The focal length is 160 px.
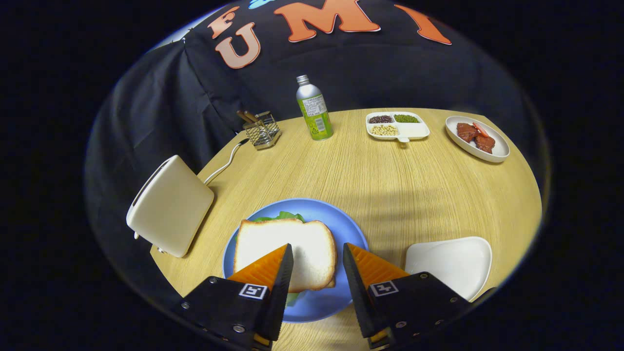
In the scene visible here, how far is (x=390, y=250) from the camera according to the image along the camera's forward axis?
16.9cm

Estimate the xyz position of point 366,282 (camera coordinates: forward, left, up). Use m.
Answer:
(0.075, -0.030, -0.070)

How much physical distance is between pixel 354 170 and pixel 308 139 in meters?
0.208

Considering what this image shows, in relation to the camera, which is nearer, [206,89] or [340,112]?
[340,112]

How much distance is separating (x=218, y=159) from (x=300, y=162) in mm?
406

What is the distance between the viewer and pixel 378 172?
10.75 inches

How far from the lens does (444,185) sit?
206 mm

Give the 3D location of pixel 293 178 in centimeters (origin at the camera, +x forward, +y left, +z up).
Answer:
(33.2, 5.0, 0.9)

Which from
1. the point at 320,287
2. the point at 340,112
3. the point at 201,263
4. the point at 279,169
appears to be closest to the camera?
the point at 320,287

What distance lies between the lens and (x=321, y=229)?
0.176 meters

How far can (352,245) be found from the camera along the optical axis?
0.135 metres

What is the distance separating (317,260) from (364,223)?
0.094 meters

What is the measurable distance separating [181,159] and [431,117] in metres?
0.682

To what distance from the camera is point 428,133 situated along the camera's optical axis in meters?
0.283

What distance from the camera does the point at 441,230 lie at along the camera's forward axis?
15.8 cm

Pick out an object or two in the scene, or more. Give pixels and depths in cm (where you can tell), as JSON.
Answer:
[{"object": "blue plate", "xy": [348, 227], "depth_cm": 18.5}, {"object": "round wooden table", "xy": [390, 181], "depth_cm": 25.2}, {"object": "bare white tray", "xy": [451, 263]}, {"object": "green-labelled bottle", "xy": [315, 109], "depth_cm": 33.9}, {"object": "white toaster", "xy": [170, 212]}]

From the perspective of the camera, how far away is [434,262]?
0.127 metres

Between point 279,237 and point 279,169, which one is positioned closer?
point 279,237
